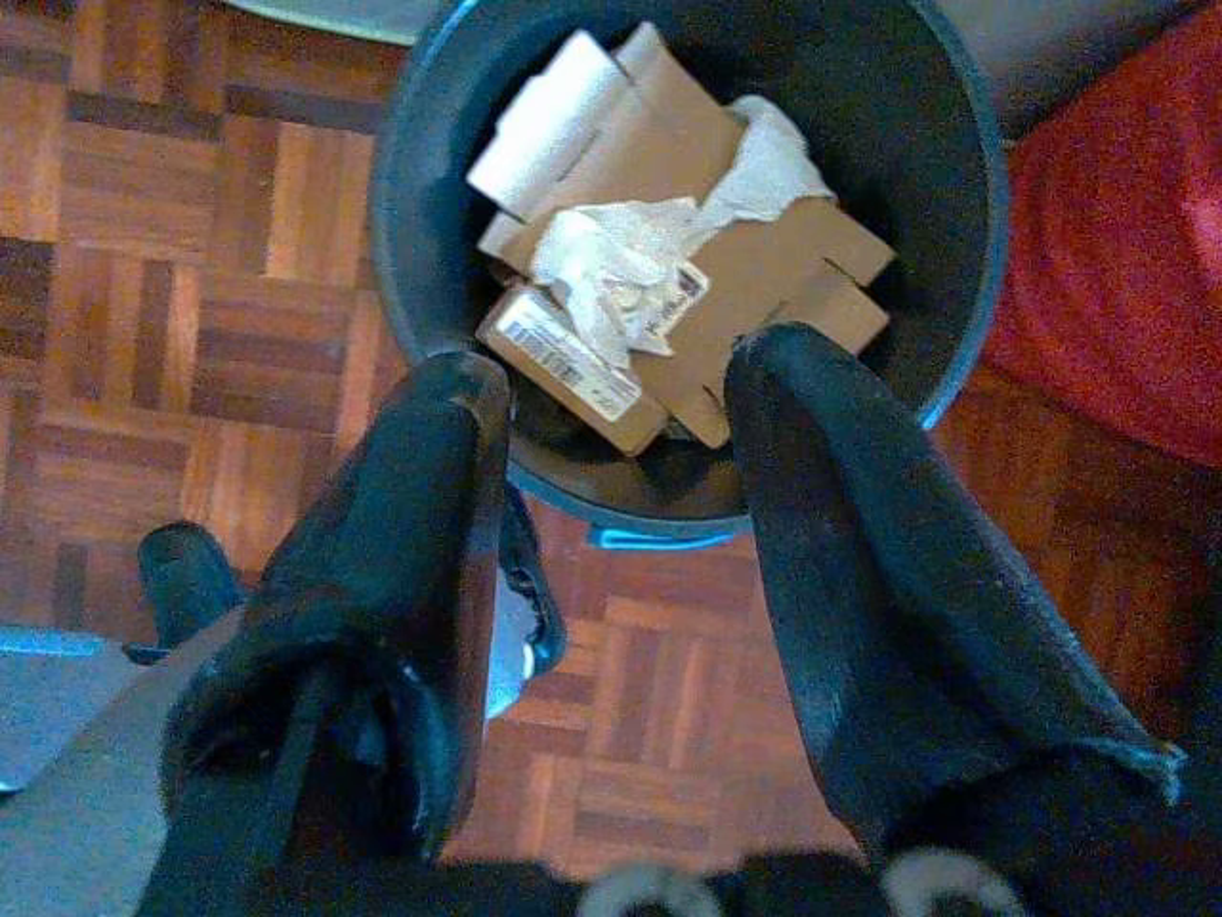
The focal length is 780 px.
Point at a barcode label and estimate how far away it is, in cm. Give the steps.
Location: (608, 390)
Endpoints: (508, 308), (629, 408)
Size in the image = sqrt((629 - 508)^2 + (408 - 308)^2) = 157 px
True size: about 10.3 cm
Depth = focal length * true size / size in the image = 780 * 10.3 / 157 = 51.2 cm
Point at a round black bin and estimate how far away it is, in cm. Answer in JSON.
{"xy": [944, 186], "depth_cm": 41.5}
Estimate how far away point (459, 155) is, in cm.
43.7
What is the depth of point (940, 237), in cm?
42.3
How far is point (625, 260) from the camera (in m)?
0.513
